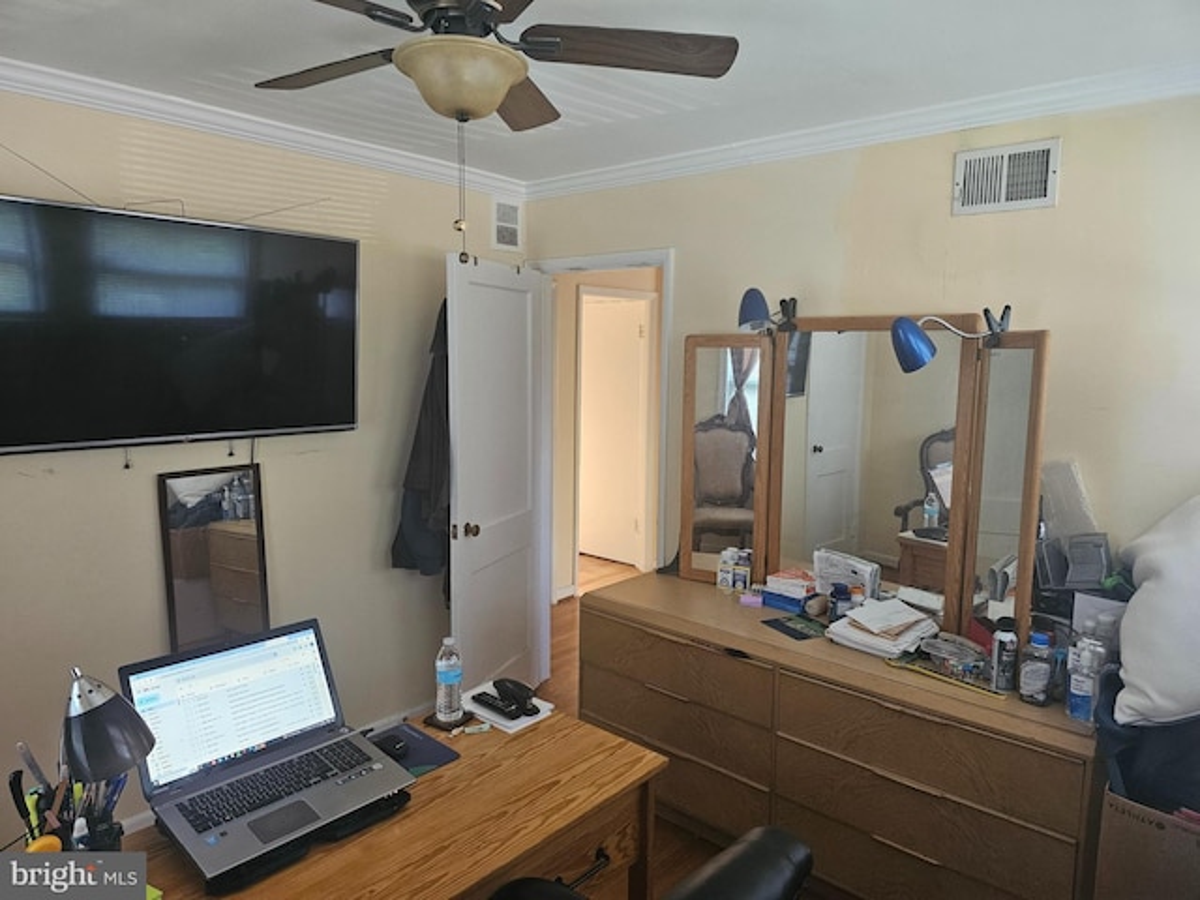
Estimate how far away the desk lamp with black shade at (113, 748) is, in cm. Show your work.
Opposite edges: (103, 683), (92, 851)
Physical span parallel to the image plane: about 25.9 cm
Apparent span = sqrt((103 - 92)^2 + (851 - 683)^2) = 168 px
Focal length: about 790 px
Distance from the camera = focal length * physical span / apparent span = 790 * 25.9 / 168 = 121.8 cm
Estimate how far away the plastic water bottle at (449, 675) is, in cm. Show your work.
Opposite edges: (449, 636), (449, 724)
Physical span parallel to the image plane: about 21.6 cm
Apparent span = 724 - 636 = 88 px
Distance from the camera = focal length * physical span / apparent span = 790 * 21.6 / 88 = 193.9 cm
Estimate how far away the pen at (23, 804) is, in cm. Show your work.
Opposite edges: (14, 770), (28, 839)
Physical span parallel to the image plane: about 11.6 cm
Apparent span = sqrt((28 - 14)^2 + (839 - 770)^2) = 70 px
Distance from the camera = focal length * physical span / apparent span = 790 * 11.6 / 70 = 130.9 cm
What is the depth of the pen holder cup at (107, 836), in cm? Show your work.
Opposite edges: (88, 834), (124, 834)
Physical span parallel to the image plane: about 5.9 cm
Apparent span = 124 - 88 = 36 px
Distance from the camera = focal length * physical span / apparent span = 790 * 5.9 / 36 = 129.5 cm
